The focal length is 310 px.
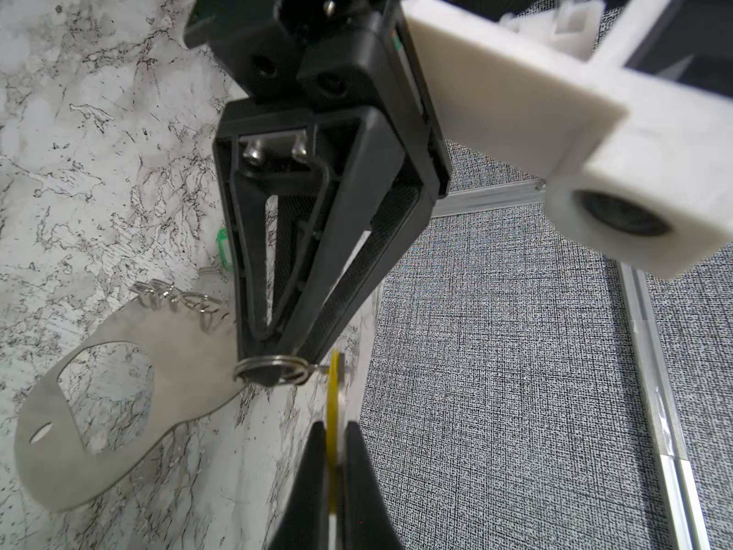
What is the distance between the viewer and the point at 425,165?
107mm

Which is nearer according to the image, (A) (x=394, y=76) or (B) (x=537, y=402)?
(A) (x=394, y=76)

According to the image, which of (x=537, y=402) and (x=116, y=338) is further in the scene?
(x=537, y=402)

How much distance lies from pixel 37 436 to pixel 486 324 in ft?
2.25

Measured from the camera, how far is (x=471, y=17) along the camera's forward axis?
7.7cm

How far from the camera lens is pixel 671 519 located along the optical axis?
447 mm

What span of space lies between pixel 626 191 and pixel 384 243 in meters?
0.07

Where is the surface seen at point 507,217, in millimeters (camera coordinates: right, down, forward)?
(341, -134, 790)

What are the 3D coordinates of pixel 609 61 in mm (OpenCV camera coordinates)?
(49, -41, 67)

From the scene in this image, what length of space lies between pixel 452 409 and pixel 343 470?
61.7 cm

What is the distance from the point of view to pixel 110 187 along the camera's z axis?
250mm

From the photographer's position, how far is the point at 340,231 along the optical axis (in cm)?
8.7

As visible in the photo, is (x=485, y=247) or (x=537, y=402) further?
(x=485, y=247)

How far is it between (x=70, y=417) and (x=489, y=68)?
33.9 centimetres

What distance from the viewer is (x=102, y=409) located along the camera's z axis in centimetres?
24.4

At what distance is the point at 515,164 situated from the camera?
0.11 m

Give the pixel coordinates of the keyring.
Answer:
(178, 371)

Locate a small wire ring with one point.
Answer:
[245,374]

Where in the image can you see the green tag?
(222, 245)

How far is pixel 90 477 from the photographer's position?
0.23m
